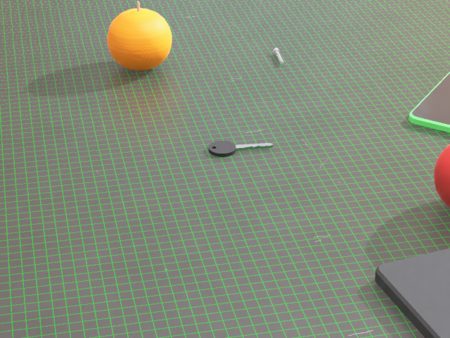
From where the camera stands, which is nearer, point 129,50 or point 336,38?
point 129,50

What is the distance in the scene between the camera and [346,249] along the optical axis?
2.504ft

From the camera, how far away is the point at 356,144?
912mm

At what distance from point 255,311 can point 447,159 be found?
0.205 metres

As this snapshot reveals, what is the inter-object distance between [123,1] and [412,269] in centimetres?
63.4

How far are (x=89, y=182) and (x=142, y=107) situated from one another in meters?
0.148

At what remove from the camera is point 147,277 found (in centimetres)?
73.1

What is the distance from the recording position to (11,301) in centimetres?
70.6

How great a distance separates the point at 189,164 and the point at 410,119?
0.220 metres

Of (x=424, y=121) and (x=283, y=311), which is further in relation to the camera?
(x=424, y=121)

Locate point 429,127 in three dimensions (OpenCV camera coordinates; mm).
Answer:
(189, -38, 938)

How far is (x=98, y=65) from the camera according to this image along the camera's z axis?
3.482 feet

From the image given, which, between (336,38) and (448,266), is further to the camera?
(336,38)

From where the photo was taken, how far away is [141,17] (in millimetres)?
1018

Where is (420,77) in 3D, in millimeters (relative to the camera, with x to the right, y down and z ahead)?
(201, -94, 1040)

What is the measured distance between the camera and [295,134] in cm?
92.7

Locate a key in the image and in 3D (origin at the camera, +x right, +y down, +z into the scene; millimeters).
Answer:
(231, 148), at (6, -18, 895)

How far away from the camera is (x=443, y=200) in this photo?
799 millimetres
